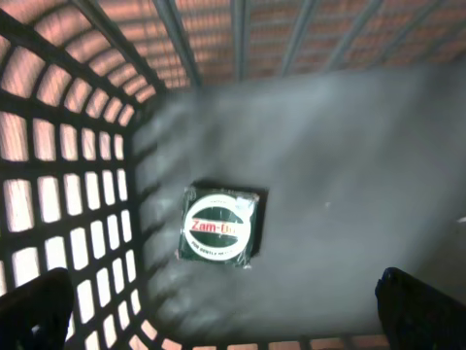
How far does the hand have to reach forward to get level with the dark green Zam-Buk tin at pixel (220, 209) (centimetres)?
About 15.8 cm.
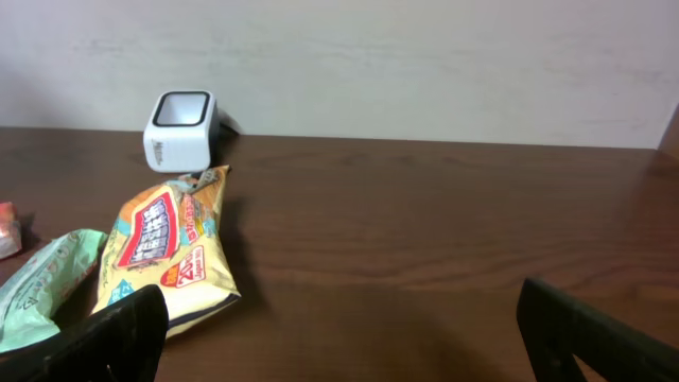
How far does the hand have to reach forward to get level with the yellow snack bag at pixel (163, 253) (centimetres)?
About 15.7 cm.
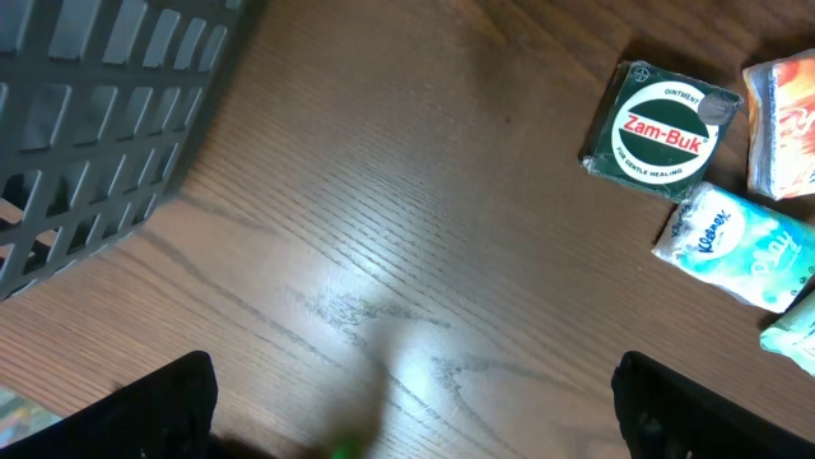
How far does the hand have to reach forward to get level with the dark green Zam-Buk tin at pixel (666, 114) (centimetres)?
About 16.1 cm.
